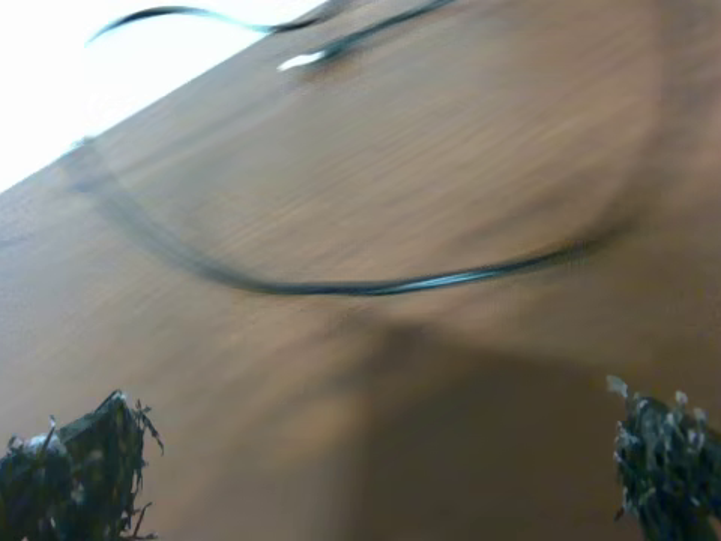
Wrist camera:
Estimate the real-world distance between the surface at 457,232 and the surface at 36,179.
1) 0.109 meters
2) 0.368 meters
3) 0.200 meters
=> 2)
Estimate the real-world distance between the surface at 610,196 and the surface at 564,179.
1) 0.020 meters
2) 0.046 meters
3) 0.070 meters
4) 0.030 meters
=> 1)
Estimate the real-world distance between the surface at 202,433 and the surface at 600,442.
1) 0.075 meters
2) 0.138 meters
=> 2)
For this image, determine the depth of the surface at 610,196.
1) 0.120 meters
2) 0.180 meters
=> 2)
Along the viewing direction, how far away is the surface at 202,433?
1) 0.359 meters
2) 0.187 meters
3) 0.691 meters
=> 2)
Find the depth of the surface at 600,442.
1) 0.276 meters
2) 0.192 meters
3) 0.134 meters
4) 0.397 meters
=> 3)
